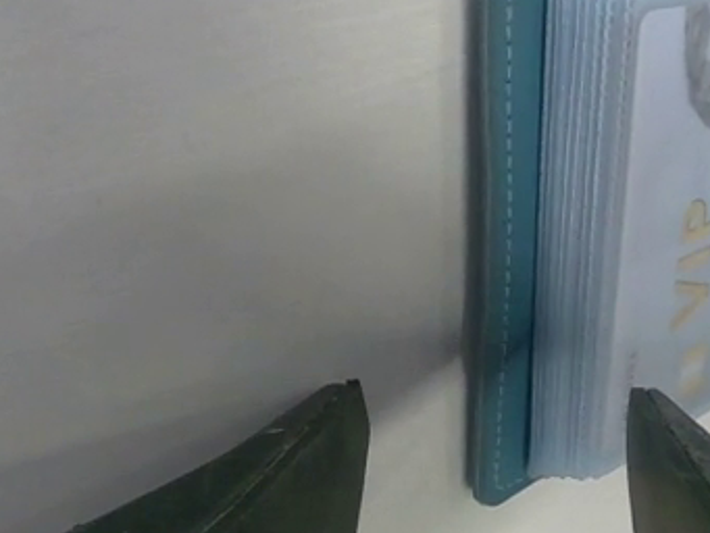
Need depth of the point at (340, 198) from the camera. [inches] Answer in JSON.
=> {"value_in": 5.5}
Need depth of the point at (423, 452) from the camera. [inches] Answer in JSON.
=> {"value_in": 6.7}
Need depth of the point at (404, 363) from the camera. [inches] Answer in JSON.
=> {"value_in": 6.3}
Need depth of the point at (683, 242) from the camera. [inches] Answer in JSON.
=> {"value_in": 6.4}
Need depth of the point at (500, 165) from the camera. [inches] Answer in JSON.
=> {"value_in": 5.9}
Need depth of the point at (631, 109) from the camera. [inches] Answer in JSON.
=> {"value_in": 5.7}
